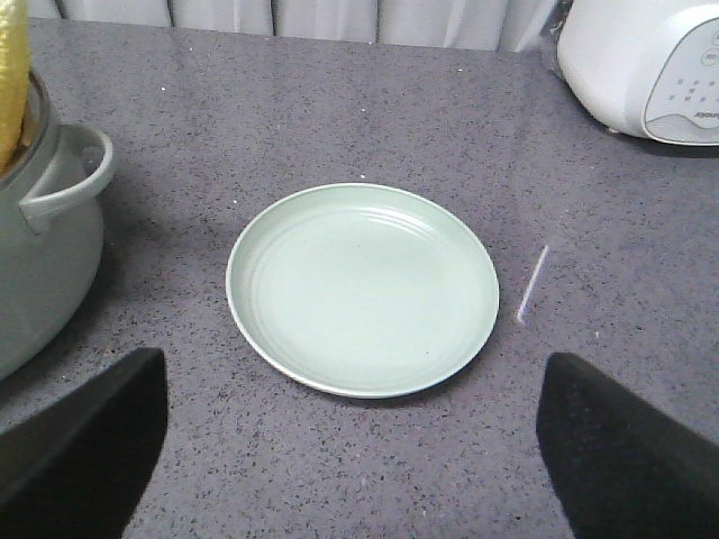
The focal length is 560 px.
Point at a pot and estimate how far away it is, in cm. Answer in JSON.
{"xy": [51, 218], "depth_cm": 32.1}
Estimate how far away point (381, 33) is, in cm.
70.2
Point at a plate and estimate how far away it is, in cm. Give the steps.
Position in the image: (363, 289)
Endpoints: (227, 290), (498, 290)
Span in the image = 498 - 227 = 271 px
Physical span: about 19.3 cm
Distance = focal length * physical span / span in the image = 560 * 19.3 / 271 = 39.9 cm
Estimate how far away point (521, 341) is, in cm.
41.1
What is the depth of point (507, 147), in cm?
57.4
